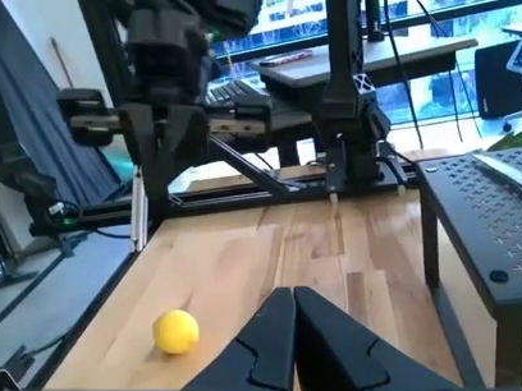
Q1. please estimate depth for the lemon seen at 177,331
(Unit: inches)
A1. roughly 16.3 inches

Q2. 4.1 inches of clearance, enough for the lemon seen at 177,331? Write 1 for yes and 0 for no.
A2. 1

